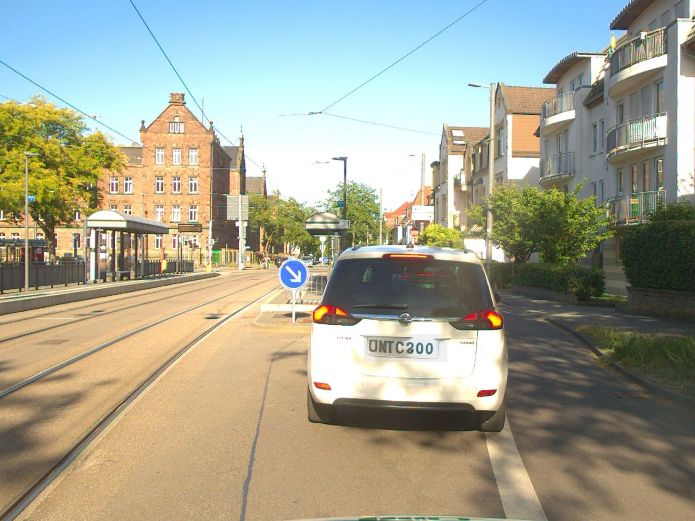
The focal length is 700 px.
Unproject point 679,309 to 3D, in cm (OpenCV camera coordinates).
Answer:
(785, 110, 1630)

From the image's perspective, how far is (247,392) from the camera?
8.04 m

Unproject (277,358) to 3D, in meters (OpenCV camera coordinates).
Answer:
(-1.05, 1.42, 10.72)

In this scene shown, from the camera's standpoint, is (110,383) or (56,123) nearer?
(110,383)

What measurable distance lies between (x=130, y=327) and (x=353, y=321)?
10674mm

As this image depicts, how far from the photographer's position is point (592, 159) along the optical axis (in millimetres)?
33911

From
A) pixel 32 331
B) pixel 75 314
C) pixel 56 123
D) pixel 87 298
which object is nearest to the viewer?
pixel 32 331

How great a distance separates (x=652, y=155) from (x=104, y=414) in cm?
2467

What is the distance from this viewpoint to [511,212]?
112 feet

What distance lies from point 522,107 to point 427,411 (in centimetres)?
4611

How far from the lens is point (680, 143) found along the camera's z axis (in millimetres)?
24450

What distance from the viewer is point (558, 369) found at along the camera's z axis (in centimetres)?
1022

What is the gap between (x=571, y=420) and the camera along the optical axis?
689cm

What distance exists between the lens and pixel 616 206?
27861mm

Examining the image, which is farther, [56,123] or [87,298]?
[56,123]

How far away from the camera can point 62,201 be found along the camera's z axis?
177 feet

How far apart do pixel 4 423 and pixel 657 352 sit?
8.45m

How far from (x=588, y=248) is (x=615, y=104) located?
7159 millimetres

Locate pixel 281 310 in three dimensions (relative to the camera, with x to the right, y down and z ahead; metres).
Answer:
(-1.67, 1.20, 17.78)

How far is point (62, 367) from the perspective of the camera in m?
9.94

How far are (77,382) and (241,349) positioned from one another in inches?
137

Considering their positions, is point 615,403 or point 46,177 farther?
point 46,177

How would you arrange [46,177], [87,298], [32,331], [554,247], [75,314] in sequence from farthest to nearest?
[46,177], [554,247], [87,298], [75,314], [32,331]
